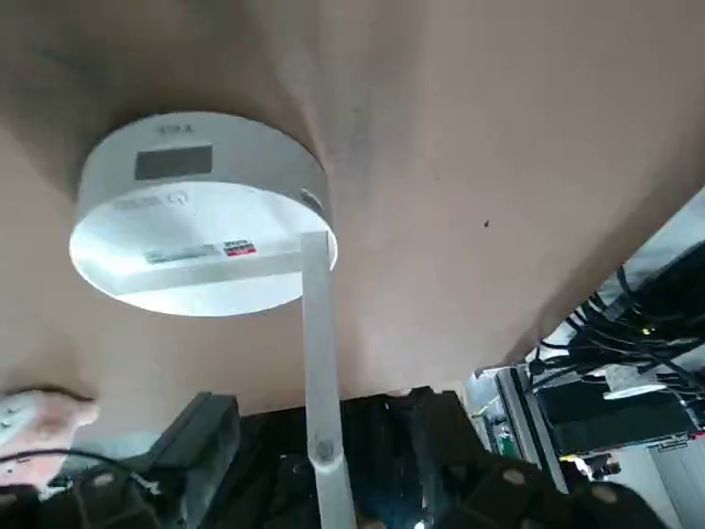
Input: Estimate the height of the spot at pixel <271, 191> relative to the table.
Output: 3.6cm.
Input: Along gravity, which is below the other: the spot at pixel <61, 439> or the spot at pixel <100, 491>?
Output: The spot at pixel <61, 439>.
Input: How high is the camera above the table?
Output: 14.6cm.
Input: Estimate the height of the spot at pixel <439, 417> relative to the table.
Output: 12.8cm.
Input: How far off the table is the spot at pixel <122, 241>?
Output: 3.5cm.
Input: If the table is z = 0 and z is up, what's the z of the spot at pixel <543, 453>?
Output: 12.4cm.
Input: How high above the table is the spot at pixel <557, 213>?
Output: 0.0cm.
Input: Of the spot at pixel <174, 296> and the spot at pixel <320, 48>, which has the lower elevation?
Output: The spot at pixel <320, 48>.
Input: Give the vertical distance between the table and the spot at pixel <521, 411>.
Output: 6.6cm.
